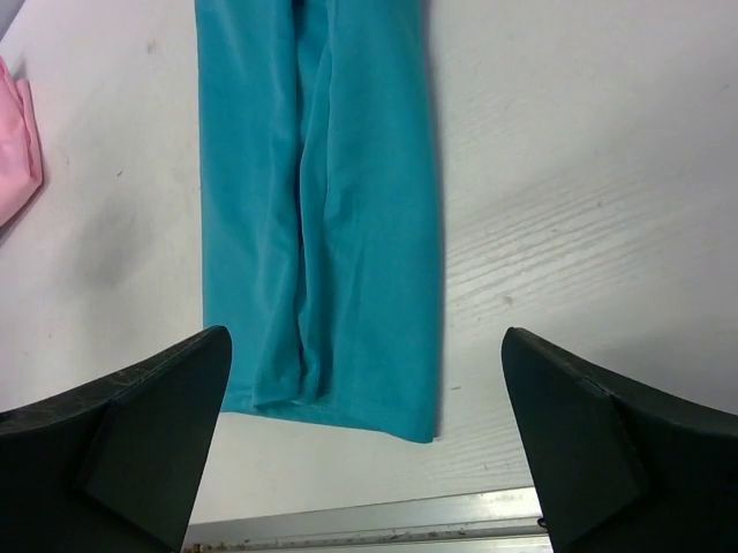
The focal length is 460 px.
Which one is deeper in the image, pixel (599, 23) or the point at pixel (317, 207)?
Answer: The point at pixel (317, 207)
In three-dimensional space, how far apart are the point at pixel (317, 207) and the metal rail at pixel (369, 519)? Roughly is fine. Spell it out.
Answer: Eight inches
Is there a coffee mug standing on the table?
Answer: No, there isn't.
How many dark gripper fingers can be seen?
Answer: Two.
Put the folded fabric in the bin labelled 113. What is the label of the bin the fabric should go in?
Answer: The fabric should go in the bin labelled 113.
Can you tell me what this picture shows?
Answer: A folded teal cloth lies on a scuffed white surface between two dark gripper fingers, with a bit of pink fabric at the left edge and a metal strip along the bottom.
